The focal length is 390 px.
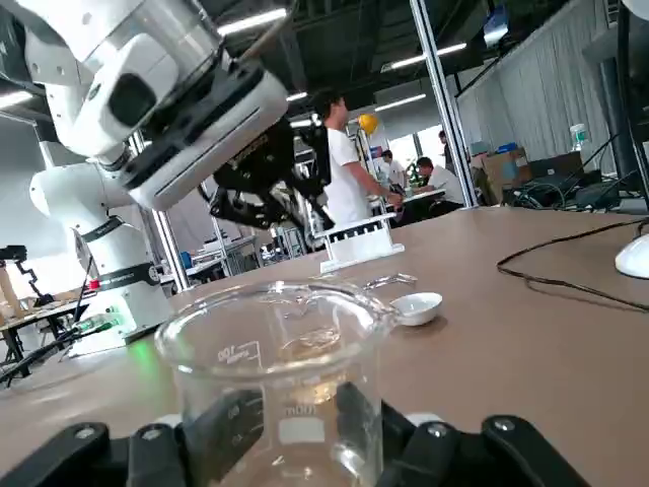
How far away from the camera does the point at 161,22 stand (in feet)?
0.787

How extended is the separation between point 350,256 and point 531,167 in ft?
2.595

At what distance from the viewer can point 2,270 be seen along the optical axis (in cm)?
285.6

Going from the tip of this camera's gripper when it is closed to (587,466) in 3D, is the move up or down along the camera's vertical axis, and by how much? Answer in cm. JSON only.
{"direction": "down", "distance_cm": 6.0}

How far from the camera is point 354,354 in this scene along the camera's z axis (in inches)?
3.82

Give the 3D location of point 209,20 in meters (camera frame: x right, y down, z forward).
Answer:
(-0.079, -0.153, 0.266)

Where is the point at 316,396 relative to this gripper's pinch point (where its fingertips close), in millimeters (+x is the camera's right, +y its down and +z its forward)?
(6, -18, -60)

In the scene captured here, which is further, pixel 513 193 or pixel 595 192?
pixel 513 193

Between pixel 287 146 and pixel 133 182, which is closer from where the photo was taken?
pixel 133 182

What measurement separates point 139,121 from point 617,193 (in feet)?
3.315

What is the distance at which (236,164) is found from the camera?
0.344m

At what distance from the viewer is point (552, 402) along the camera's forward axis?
258mm

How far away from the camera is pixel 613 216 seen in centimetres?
71.2

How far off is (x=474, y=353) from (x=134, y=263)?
74.8cm

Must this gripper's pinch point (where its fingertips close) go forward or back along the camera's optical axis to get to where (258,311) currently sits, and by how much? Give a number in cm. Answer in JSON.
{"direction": "back", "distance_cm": 2.3}

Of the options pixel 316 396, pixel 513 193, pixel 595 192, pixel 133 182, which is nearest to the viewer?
pixel 316 396

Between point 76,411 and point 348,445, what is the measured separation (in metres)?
0.537

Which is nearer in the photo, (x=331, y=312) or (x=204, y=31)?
(x=331, y=312)

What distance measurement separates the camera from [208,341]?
0.392 ft

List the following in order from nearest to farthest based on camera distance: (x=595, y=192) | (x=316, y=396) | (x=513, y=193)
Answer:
(x=316, y=396) → (x=595, y=192) → (x=513, y=193)

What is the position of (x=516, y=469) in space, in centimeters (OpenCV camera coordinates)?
(4.2, 4.9, 8.5)

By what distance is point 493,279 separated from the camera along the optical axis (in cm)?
55.0

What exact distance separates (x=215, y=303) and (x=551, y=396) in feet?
0.815

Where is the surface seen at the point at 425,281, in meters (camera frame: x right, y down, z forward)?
(0.163, 0.060, 0.645)

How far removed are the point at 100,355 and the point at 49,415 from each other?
291 millimetres

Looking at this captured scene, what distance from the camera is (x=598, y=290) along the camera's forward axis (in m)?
0.393

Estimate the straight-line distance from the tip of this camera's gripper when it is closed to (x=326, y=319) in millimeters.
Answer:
42
